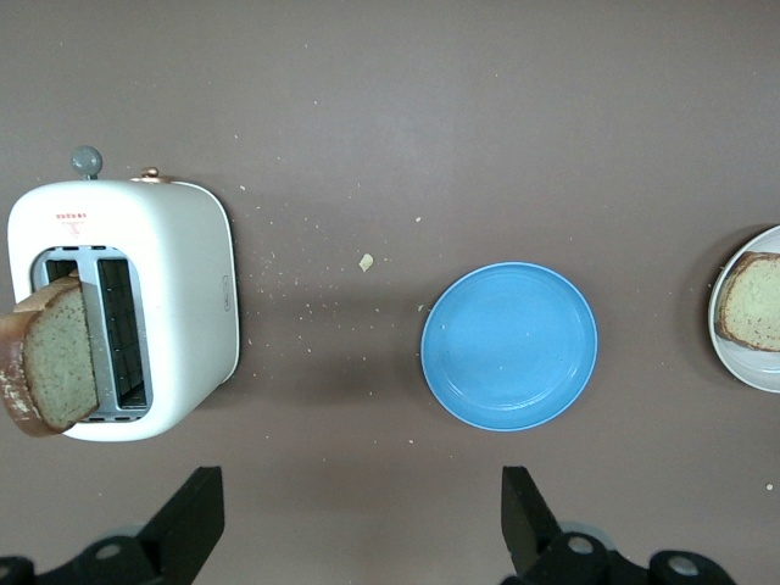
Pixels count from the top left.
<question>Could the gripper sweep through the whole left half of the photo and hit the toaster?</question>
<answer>yes</answer>
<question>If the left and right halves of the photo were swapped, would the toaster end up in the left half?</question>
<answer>no</answer>
